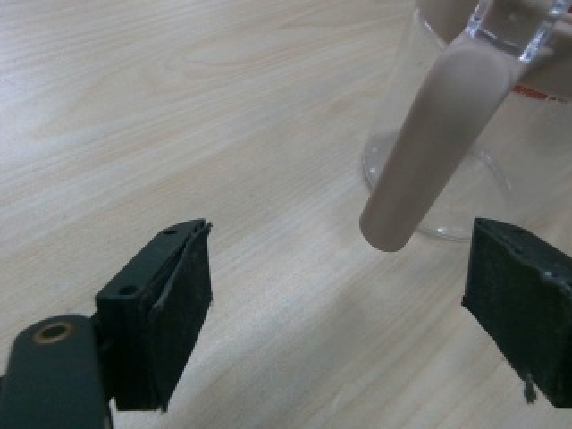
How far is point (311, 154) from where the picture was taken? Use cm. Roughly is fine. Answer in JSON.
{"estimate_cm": 18}
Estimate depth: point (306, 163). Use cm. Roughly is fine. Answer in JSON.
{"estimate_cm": 18}
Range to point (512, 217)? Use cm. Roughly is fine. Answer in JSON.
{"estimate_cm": 15}
